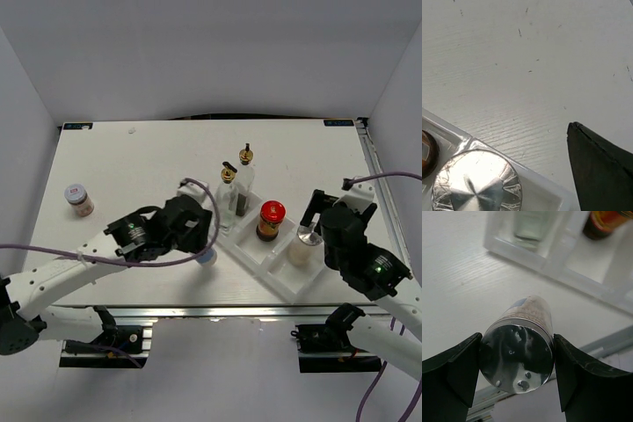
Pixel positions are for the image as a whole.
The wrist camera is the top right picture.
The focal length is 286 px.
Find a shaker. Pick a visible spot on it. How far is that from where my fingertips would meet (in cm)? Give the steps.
Where the fingertips would meet: at (490, 128), depth ≈ 14.9 cm
Shaker: at (477, 196), depth ≈ 20.9 cm
Ahead = object depth − fingertip depth = 20.9 − 14.9 = 6.0 cm
Right of the fingertips ≈ -1.2 cm
Down from the fingertips ≈ 5.6 cm
Distance = √(ahead² + right² + down²) = √(6.0² + (-1.2)² + 5.6²) = 8.3 cm
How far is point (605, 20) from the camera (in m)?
0.445
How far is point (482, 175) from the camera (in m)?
0.215
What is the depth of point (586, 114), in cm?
39.0
